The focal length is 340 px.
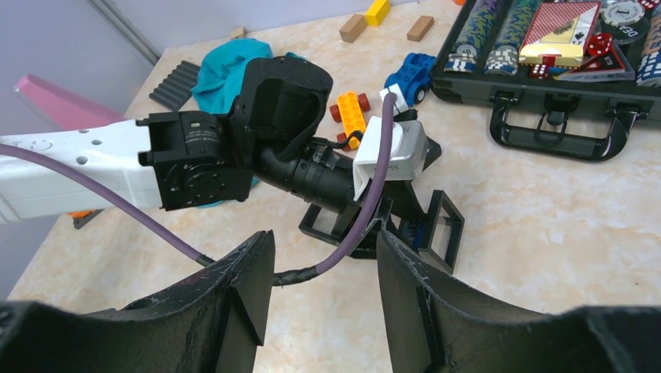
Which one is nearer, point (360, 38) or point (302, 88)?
point (302, 88)

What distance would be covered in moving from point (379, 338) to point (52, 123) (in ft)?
2.723

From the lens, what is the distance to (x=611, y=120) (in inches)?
15.16

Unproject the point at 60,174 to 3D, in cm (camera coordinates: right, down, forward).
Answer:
(-19.4, -0.9, 24.1)

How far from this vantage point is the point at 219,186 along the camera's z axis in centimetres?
28.6

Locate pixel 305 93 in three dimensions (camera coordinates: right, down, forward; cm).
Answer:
(-2.0, -7.4, 27.0)

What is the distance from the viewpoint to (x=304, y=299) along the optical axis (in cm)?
42.8

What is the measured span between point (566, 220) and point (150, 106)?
33.36 inches

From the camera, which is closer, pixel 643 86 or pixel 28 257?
pixel 643 86

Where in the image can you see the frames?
[438,226]

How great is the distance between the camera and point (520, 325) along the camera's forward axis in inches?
1.62

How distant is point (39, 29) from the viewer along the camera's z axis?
0.725 metres

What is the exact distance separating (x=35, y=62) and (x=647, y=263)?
1.073 metres

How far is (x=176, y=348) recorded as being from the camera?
0.180 ft

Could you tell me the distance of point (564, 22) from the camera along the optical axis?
1.337 feet

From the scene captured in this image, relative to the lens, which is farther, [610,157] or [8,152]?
[610,157]

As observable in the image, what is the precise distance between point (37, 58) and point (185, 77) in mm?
297

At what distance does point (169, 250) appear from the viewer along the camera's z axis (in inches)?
21.83
